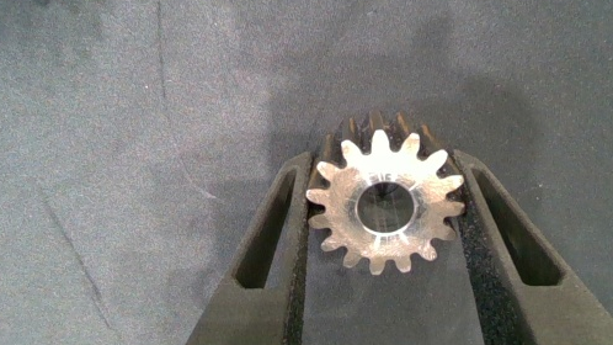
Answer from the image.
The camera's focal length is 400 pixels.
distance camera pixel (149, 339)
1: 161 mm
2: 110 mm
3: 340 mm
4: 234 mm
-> 1: 161 mm
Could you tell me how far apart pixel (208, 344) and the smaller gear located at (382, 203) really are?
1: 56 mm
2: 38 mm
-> 1: 56 mm
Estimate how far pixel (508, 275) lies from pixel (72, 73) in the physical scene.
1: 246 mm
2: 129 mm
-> 2: 129 mm
